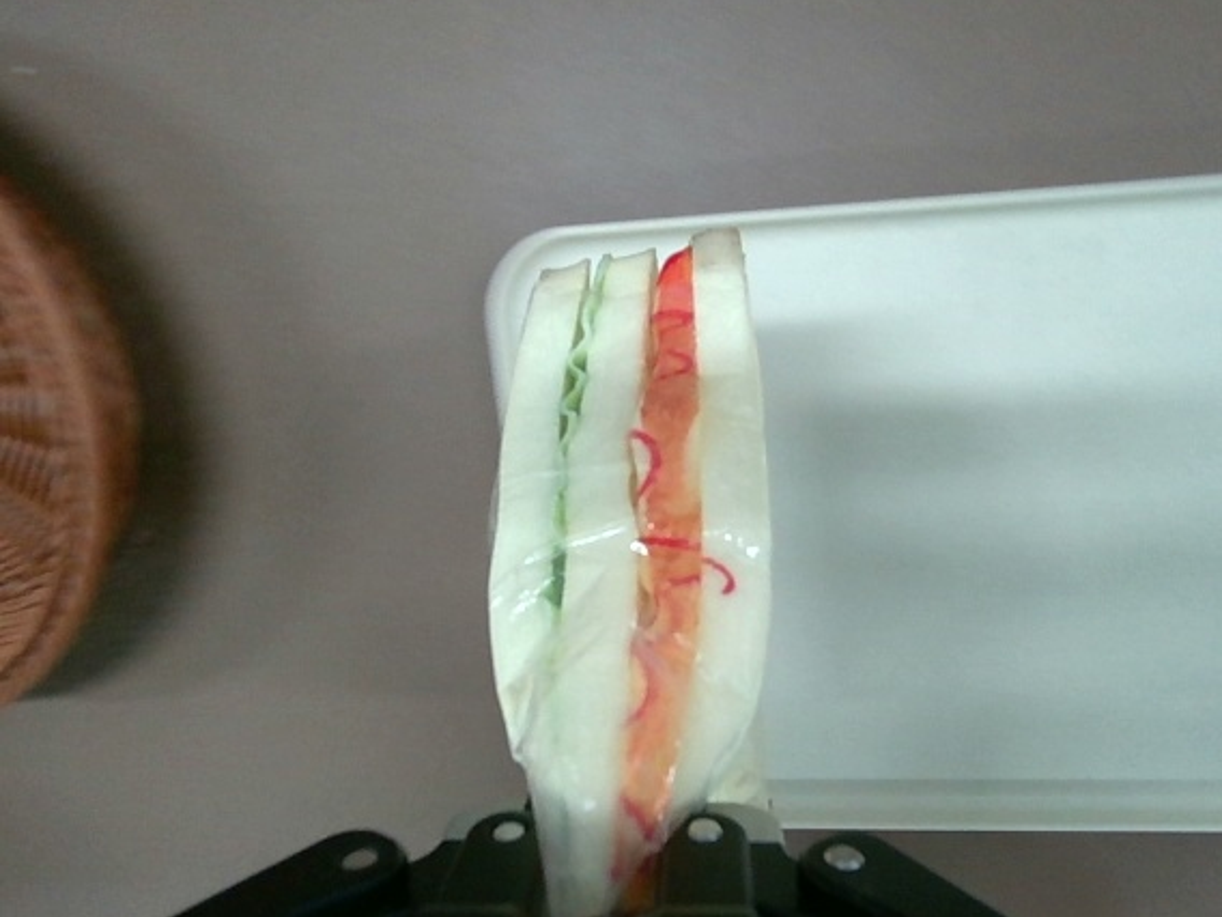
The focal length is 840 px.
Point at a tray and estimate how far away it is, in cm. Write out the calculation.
Position in the image: (1076, 511)
Opposite edges: (930, 201), (930, 827)
Apparent size = 827 - 201 = 626 px
Physical size ≈ 26.8 cm
Depth = focal length × physical size / apparent size = 840 × 26.8 / 626 = 36.0 cm
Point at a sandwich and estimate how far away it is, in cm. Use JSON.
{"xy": [629, 554], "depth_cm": 13.2}
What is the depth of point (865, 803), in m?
0.38
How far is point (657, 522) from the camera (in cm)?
13.4
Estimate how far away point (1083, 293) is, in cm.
30.9
